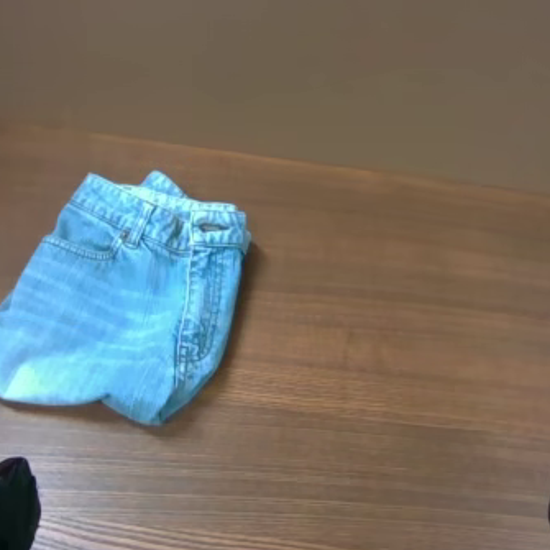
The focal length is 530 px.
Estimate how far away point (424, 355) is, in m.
0.569
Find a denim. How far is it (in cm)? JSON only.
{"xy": [105, 330], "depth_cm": 51.1}
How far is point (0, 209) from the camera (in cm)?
62.2
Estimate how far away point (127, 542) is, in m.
0.422
